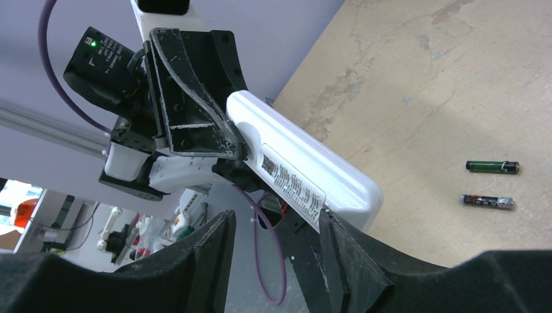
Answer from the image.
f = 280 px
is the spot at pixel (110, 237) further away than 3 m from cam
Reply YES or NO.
NO
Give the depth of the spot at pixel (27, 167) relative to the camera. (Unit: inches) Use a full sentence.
The spot at pixel (27, 167) lies at roughly 27.7 in from the camera.
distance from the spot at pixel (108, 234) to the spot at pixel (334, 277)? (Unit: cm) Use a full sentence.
The 3D distance between the spot at pixel (108, 234) and the spot at pixel (334, 277) comes to 166.1 cm.
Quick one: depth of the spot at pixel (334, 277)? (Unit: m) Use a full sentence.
The spot at pixel (334, 277) is at a depth of 0.104 m.
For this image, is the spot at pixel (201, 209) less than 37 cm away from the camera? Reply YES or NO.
NO
